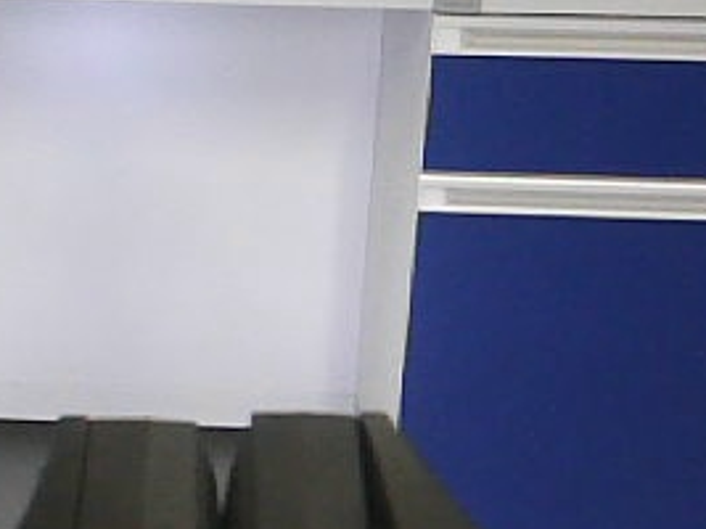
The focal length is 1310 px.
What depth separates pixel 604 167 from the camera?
3.758 feet

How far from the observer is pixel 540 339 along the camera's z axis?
1217 mm

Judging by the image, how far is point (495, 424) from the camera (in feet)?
4.124

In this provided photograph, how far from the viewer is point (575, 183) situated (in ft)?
3.771

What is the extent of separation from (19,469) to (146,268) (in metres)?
0.297

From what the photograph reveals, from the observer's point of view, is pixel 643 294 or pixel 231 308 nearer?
pixel 643 294

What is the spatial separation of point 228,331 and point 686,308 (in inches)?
23.39

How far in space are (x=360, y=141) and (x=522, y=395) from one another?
0.389 meters

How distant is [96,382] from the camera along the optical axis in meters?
1.627

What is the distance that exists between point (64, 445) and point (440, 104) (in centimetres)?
101.9

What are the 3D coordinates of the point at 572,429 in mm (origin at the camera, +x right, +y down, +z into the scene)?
(201, 152, 1262)

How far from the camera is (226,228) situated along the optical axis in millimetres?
1539

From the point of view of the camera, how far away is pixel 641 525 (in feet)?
4.314

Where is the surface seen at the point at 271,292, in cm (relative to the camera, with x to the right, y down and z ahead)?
(-9.9, 3.4, 158.0)

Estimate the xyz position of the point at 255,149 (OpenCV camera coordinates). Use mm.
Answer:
(-112, -132, 1494)

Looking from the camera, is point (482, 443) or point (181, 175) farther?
point (181, 175)

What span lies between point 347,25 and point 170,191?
285 mm

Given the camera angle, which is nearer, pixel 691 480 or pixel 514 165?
pixel 514 165

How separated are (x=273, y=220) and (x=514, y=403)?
0.415 metres

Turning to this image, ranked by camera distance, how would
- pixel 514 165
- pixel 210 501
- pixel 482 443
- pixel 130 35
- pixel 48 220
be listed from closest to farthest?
pixel 210 501, pixel 514 165, pixel 482 443, pixel 130 35, pixel 48 220

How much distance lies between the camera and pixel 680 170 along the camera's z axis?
1151mm

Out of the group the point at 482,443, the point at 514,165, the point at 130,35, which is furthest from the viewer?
the point at 130,35

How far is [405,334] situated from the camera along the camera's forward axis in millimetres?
1209
